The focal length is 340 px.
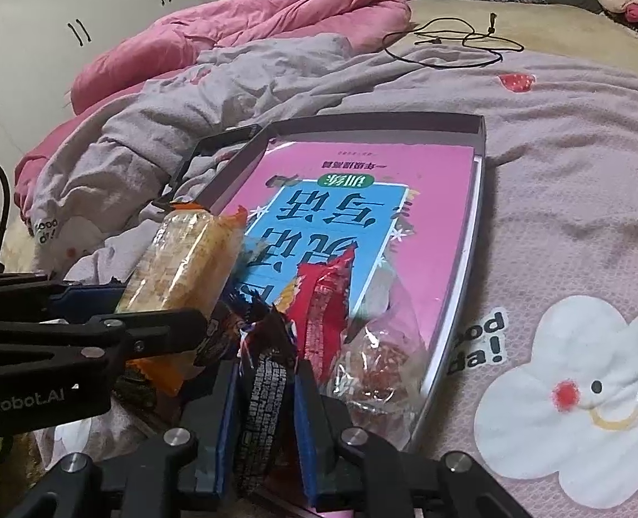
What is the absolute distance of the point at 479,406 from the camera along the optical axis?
14.0cm

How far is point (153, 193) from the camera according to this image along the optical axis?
397mm

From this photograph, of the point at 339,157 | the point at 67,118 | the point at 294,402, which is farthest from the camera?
the point at 67,118

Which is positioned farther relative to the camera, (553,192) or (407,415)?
(553,192)

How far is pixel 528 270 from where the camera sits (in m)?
0.177

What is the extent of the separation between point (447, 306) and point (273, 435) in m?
0.120

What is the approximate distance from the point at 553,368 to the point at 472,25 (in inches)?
37.18

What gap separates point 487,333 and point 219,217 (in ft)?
0.508

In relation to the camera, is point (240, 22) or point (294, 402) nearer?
point (294, 402)

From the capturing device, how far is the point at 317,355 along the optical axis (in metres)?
0.138

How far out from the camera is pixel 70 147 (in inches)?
13.66

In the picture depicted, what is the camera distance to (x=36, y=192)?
323 mm

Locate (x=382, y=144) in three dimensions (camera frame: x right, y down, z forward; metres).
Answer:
(0.062, -0.108, 0.307)

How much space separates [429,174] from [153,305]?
221 millimetres

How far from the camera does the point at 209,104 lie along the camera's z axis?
42.9 centimetres

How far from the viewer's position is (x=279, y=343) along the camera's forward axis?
0.115m

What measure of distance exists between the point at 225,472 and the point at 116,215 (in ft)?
1.324

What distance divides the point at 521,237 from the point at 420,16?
3.654 feet

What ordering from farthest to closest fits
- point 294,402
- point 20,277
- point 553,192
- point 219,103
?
point 219,103
point 553,192
point 20,277
point 294,402

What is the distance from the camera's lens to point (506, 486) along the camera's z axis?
0.111 m

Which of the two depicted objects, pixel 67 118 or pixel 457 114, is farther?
pixel 67 118

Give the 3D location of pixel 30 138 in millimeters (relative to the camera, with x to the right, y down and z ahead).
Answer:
(-1752, -819, 1474)

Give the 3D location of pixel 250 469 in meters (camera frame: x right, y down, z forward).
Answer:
(-0.022, 0.074, 0.102)
